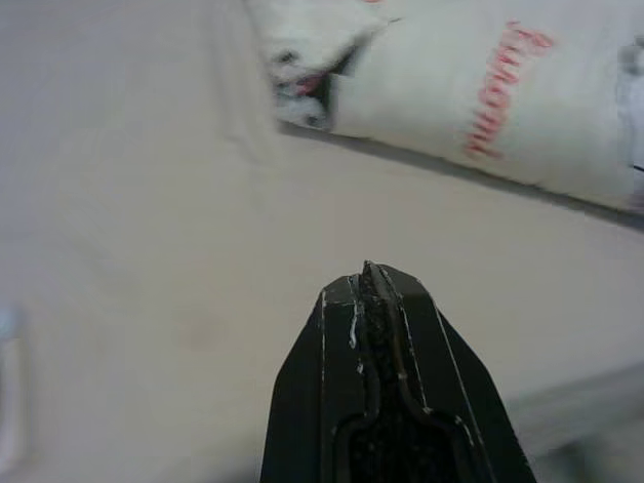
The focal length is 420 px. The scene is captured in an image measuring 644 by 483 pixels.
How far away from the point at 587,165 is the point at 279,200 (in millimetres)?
290

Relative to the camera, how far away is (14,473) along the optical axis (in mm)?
305

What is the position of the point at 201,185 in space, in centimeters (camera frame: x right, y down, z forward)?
(-13.4, -6.2, 46.1)

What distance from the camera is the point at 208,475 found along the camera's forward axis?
312mm

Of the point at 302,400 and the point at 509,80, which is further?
the point at 509,80

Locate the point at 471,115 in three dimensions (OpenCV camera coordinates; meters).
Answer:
(0.136, -0.115, 0.374)

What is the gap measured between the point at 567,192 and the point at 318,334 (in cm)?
39.3

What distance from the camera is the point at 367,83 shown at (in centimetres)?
40.2

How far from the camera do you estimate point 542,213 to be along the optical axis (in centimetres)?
39.7

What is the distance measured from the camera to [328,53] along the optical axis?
483mm

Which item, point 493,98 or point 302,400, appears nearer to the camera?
point 302,400

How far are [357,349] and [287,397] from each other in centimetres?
1.4

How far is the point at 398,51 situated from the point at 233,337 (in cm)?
30.8

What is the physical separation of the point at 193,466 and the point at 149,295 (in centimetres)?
15.5

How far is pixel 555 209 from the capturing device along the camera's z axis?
39.8 centimetres

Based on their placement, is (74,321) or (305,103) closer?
(74,321)

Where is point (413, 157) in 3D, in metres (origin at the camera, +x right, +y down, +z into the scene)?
(0.100, -0.091, 0.448)

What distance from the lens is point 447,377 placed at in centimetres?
6.5

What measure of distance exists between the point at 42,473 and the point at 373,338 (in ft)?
1.174

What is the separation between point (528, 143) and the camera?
36.4 cm

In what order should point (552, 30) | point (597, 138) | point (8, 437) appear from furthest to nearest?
point (552, 30)
point (597, 138)
point (8, 437)

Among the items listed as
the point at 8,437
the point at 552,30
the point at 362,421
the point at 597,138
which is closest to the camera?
the point at 362,421

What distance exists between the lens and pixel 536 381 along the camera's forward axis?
1.089 ft
